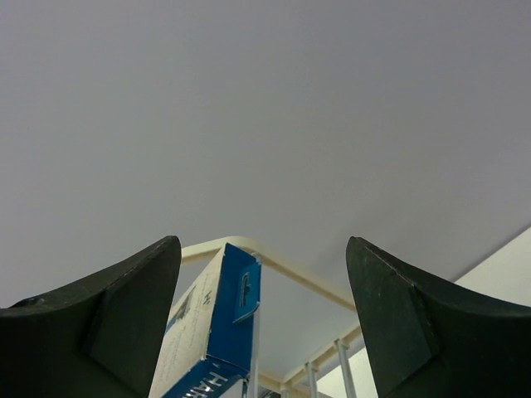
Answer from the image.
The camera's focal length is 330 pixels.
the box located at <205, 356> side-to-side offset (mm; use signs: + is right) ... -33
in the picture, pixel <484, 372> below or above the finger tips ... below
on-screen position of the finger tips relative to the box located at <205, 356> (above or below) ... above
